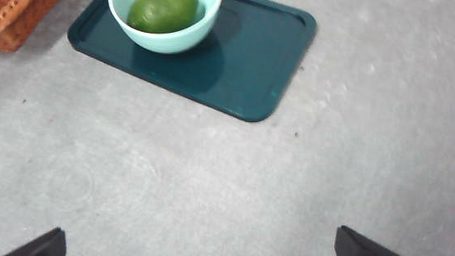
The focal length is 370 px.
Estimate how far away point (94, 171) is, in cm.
37.1
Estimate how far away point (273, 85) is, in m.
0.398
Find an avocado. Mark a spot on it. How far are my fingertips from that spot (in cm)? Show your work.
Where the fingertips would meet: at (203, 238), depth ≈ 12.3 cm
Avocado: at (164, 7), depth ≈ 38.3 cm
Forward = object depth - fingertip depth = 38.3 - 12.3 = 26.0 cm
Right of the fingertips ≈ -3.8 cm
Down from the fingertips ≈ -17.8 cm
Total distance = √(forward² + right² + down²) = √(26.0² + (-3.8)² + (-17.8)²) = 31.7 cm
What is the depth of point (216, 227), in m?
0.340
